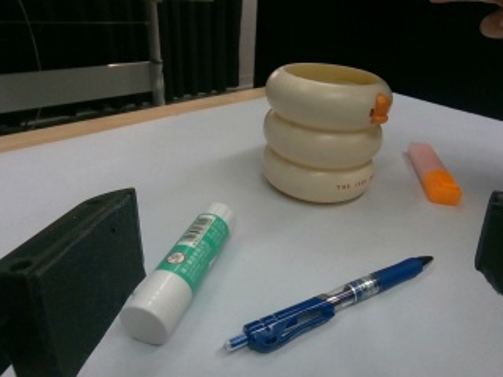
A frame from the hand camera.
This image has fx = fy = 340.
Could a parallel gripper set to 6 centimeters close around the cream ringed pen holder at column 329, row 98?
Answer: No
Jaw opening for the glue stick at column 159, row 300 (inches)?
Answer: It measures about 0.9 inches.
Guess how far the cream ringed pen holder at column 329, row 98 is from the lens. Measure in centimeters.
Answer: 24.3 centimeters or so.
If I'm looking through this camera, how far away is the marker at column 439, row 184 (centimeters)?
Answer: About 30.9 centimeters.
